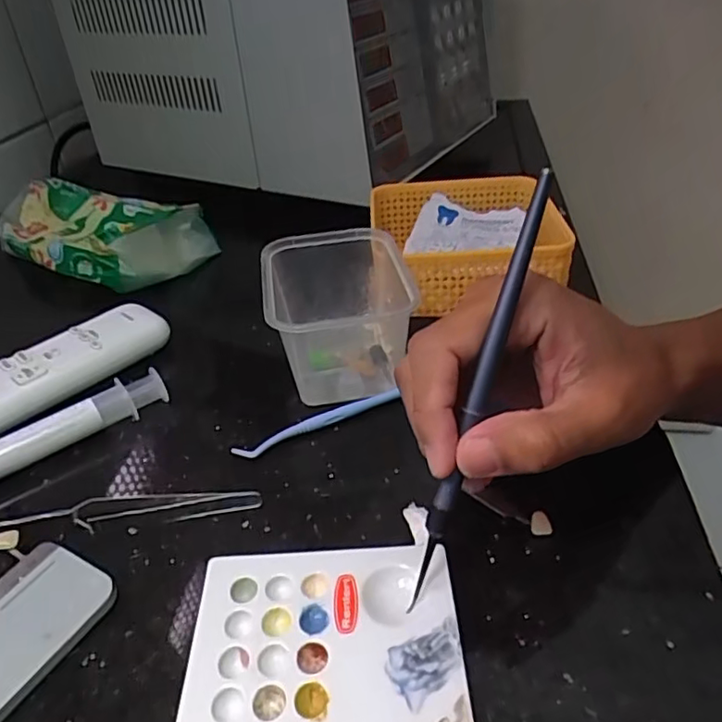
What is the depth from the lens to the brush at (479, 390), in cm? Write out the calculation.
Edge pixels: (548, 167), (410, 609)
True size across the view ≈ 16.3 cm
Apparent size = √((548 - 410)² + (609 - 167)²) = 463 px
Focal length ≈ 590 px
Depth = focal length · true size / apparent size = 590 · 16.3 / 463 = 20.8 cm
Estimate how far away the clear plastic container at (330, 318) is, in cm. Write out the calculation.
Edge pixels: (338, 231), (338, 403)
True size across the view ≈ 10.2 cm
Apparent size = 403 - 231 = 172 px
Depth = focal length · true size / apparent size = 590 · 10.2 / 172 = 35.0 cm
